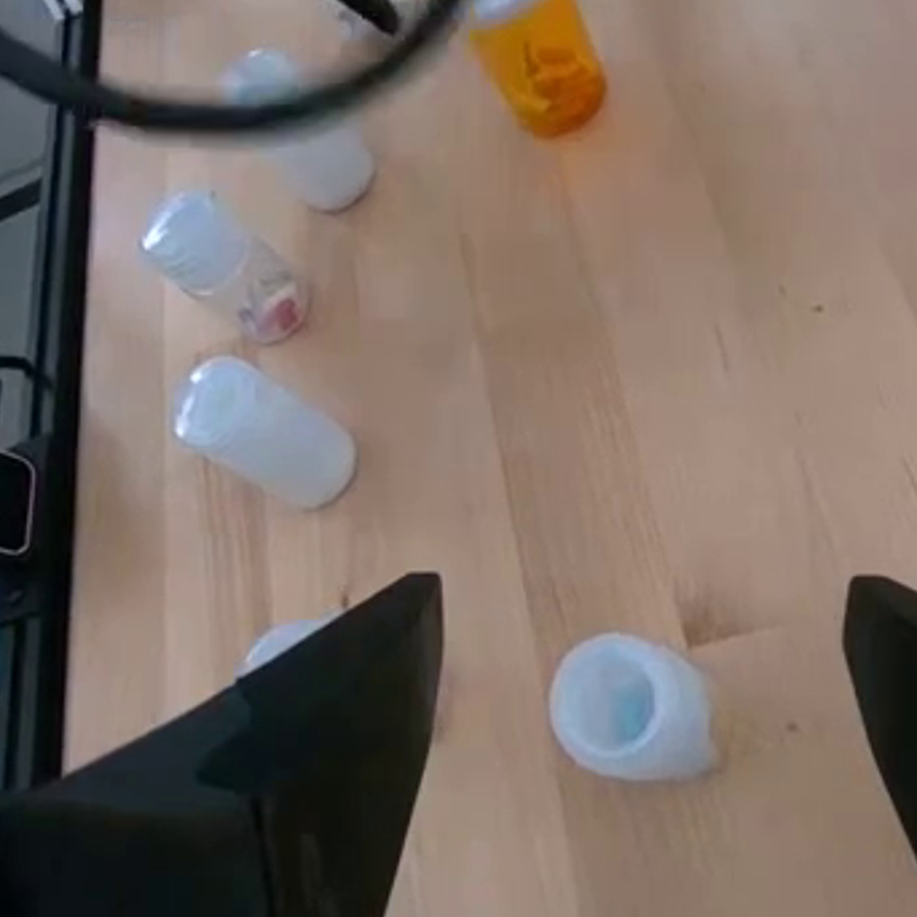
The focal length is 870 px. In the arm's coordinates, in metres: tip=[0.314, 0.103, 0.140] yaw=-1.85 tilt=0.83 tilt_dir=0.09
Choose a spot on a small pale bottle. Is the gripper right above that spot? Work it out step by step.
Small pale bottle: pixel (245, 422)
Spot straight below the gripper: (811, 726)
Error right in the image: about -0.155 m
Error up in the image: about 0.090 m
Image right, in the arm's axes = (cos(yaw), sin(yaw)) = (cos(-1.85), sin(-1.85)) = (-0.276, -0.961)
Image up, in the arm's axes = (-sin(yaw), cos(yaw)) = (0.961, -0.276)
Move = error right * image right + error up * image up = -0.155 * (-0.276, -0.961) + 0.090 * (0.961, -0.276) = (0.129, 0.124) m
New position = tip + move = (0.314, 0.103) + (0.129, 0.124) = (0.443, 0.227) m
Length of the move = sqrt(0.129^2 + 0.124^2) = 0.179 m
Lined up (within 0.02 m)? 0.179 >= 0.02, so no
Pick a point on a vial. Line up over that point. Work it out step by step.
Vial: pixel (205, 253)
Spot straight below the gripper: (811, 726)
Error right in the image: about -0.185 m
Error up in the image: about 0.160 m
Image right, in the arm's axes = (cos(yaw), sin(yaw)) = (cos(-1.85), sin(-1.85)) = (-0.276, -0.961)
Image up, in the arm's axes = (-sin(yaw), cos(yaw)) = (0.961, -0.276)
Move = error right * image right + error up * image up = -0.185 * (-0.276, -0.961) + 0.160 * (0.961, -0.276) = (0.205, 0.134) m
New position = tip + move = (0.314, 0.103) + (0.205, 0.134) = (0.519, 0.237) m
Length of the move = sqrt(0.205^2 + 0.134^2) = 0.245 m
Lined up already (within 0.02 m)? 0.245 >= 0.02, so no
